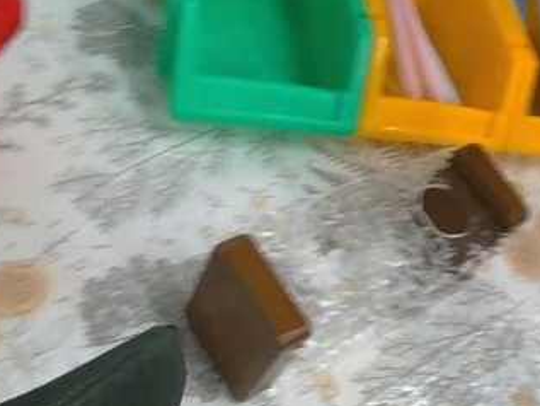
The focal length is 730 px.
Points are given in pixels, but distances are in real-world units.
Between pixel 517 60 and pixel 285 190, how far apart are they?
190mm

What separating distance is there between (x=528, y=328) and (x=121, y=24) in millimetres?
339

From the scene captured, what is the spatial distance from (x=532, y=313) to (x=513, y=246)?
0.177 ft

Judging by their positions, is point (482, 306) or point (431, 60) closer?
point (482, 306)

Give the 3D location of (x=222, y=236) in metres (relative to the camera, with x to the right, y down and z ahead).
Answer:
(-0.026, 0.020, 0.444)

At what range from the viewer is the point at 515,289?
1.605ft

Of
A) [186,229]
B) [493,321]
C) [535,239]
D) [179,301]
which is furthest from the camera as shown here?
[535,239]

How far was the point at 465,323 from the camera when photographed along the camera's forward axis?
0.46 m

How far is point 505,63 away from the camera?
20.10 inches

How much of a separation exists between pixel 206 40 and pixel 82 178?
0.15 meters

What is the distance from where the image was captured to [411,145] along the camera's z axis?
53.5 centimetres

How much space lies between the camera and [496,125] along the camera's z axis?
0.51 meters

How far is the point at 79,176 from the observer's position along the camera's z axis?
17.26 inches

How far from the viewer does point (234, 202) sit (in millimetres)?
460

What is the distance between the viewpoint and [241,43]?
53.5 centimetres

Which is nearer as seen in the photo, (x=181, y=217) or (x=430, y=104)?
(x=181, y=217)

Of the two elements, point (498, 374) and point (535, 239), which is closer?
point (498, 374)

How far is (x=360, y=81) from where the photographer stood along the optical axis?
1.548ft

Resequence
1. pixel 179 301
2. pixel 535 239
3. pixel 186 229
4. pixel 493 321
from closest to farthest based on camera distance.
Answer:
pixel 179 301
pixel 186 229
pixel 493 321
pixel 535 239

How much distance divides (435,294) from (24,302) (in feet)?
0.79

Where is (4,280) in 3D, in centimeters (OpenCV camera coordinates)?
(-13.0, 3.9, 39.1)

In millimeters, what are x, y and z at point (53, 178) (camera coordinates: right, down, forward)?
(-117, -13, 433)

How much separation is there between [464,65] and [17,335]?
0.37 m
